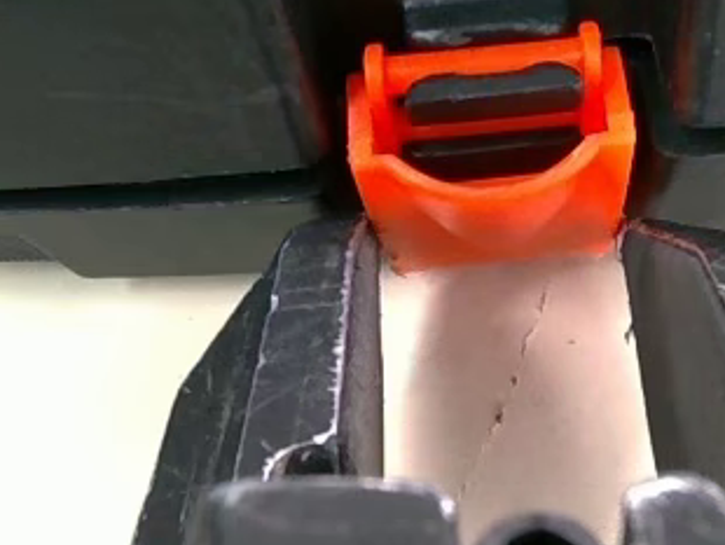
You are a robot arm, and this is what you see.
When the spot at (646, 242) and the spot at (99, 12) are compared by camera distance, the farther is the spot at (646, 242).
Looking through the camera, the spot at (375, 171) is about 0.081 m away.
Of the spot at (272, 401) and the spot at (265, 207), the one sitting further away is the spot at (265, 207).
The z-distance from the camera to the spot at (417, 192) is 0.082 m.
